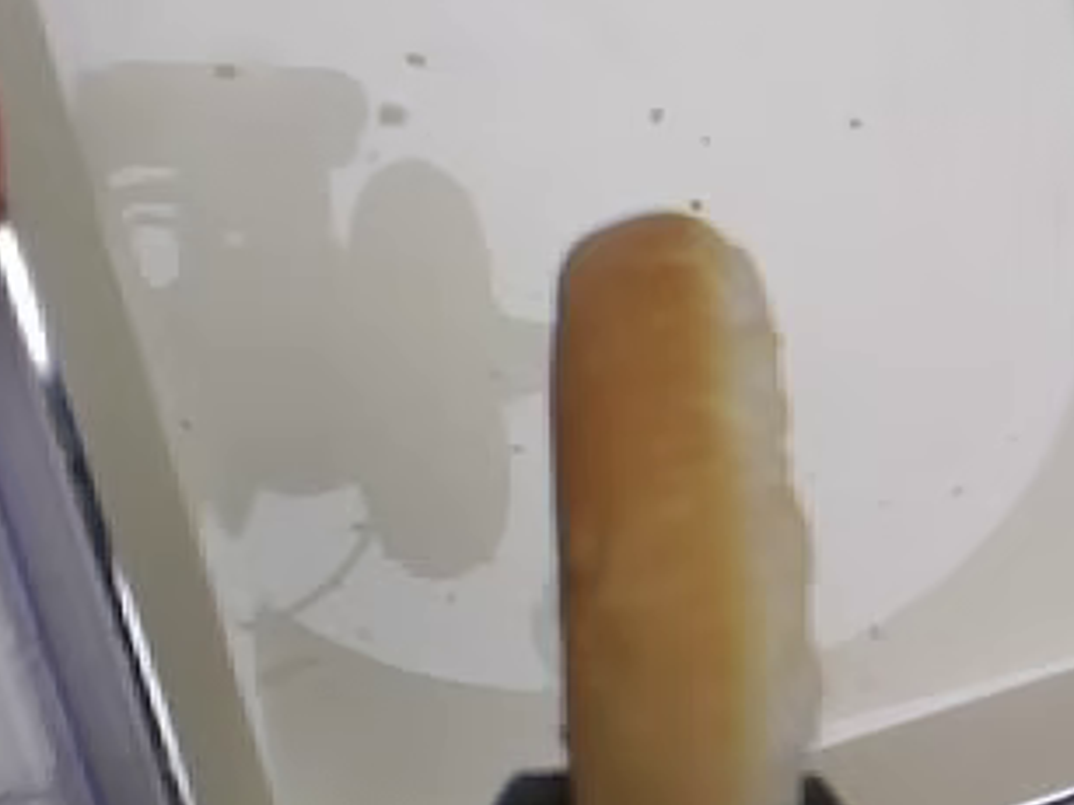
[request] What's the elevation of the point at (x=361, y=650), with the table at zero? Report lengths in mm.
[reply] 0
